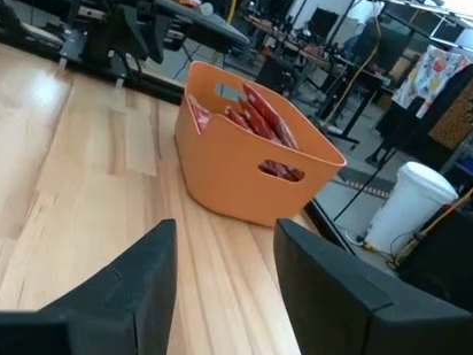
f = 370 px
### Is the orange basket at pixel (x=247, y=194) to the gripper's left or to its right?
right

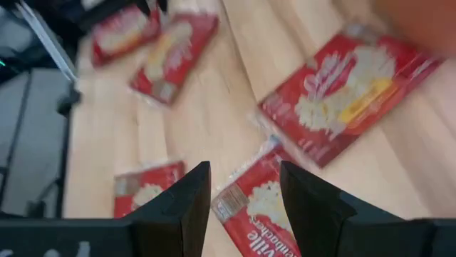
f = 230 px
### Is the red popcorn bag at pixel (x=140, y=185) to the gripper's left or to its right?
left

